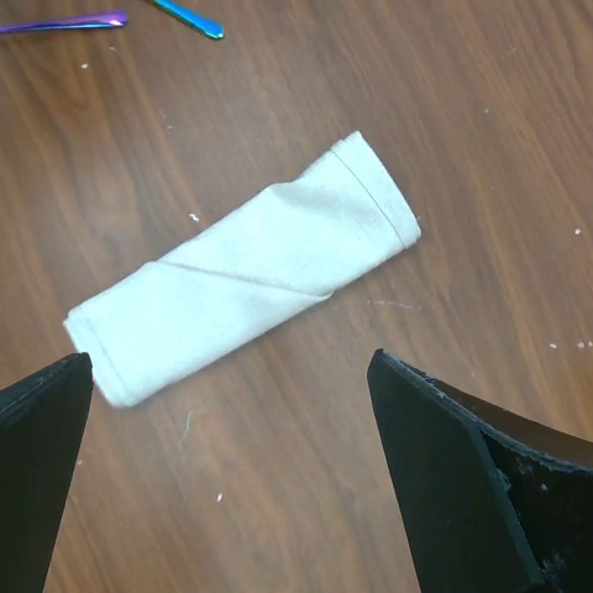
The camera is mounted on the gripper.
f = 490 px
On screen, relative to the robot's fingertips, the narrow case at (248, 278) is higher.
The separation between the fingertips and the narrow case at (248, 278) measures 20.2 centimeters.
